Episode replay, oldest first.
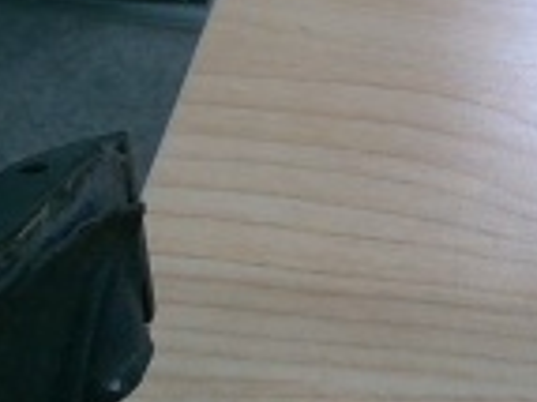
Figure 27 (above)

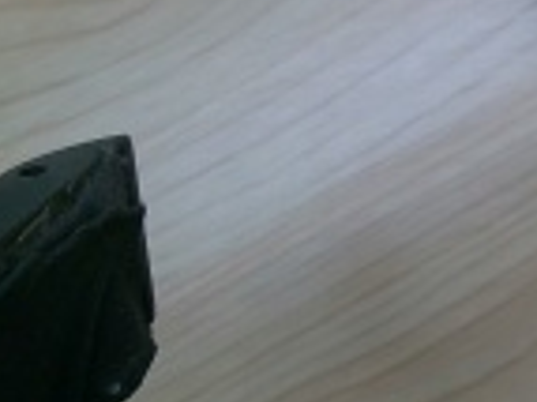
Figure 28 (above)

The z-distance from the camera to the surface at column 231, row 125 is 0.138 m.
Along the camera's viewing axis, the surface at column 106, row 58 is 0.146 m out.
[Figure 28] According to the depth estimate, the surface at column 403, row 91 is 0.129 m from the camera.
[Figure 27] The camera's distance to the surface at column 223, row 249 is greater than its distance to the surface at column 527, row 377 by 0.022 m.
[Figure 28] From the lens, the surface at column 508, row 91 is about 0.124 m away.
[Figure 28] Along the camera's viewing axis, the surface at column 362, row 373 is 0.129 m out.
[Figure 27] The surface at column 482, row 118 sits 0.190 m from the camera.
